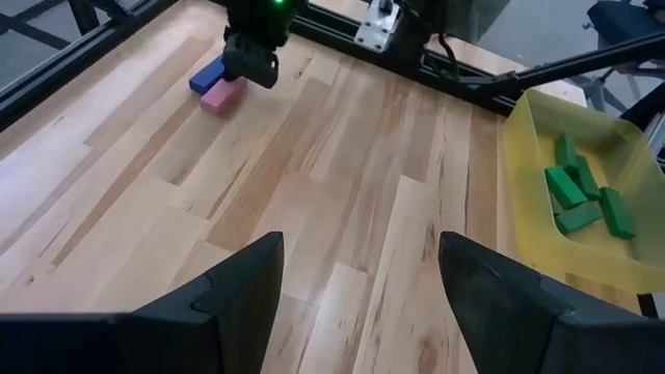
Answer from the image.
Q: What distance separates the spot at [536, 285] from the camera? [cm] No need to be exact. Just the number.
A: 7
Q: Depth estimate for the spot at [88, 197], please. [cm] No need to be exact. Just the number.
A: 32
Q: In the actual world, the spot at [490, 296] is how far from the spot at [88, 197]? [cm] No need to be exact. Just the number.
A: 37
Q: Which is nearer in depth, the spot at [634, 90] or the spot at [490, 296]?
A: spot at [490, 296]
